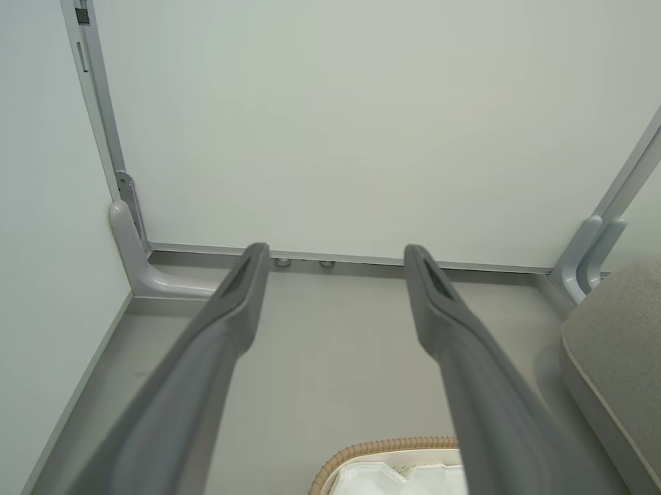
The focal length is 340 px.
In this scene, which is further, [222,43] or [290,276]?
[290,276]

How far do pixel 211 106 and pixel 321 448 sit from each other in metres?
0.563

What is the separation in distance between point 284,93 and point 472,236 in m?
0.498

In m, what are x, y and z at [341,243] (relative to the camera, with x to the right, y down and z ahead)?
(0.025, -0.011, 0.726)

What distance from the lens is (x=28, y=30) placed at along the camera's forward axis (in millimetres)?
288

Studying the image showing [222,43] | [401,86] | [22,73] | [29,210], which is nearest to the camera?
[22,73]

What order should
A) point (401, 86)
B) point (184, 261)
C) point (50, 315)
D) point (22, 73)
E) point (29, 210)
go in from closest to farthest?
point (22, 73)
point (29, 210)
point (50, 315)
point (401, 86)
point (184, 261)

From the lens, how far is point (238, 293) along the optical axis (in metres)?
0.084

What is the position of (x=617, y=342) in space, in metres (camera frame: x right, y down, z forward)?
(0.420, 0.139, 0.482)

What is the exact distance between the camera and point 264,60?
49.3 centimetres

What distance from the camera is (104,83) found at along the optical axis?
0.487 metres

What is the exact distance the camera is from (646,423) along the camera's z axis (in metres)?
0.431

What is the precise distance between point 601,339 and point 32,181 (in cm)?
77.0

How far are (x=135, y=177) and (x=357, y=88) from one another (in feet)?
1.385

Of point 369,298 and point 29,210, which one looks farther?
point 369,298

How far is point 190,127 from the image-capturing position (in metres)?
0.546

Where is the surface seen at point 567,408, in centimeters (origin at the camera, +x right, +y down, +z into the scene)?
(43.6, 29.6, 61.1)

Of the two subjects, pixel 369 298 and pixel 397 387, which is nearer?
pixel 397 387

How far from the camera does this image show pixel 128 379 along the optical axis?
1.784 feet

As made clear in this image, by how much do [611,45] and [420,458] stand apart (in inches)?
27.25

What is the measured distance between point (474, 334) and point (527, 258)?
84.4cm

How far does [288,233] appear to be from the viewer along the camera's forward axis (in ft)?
2.291

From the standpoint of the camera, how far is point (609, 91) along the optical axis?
567 millimetres
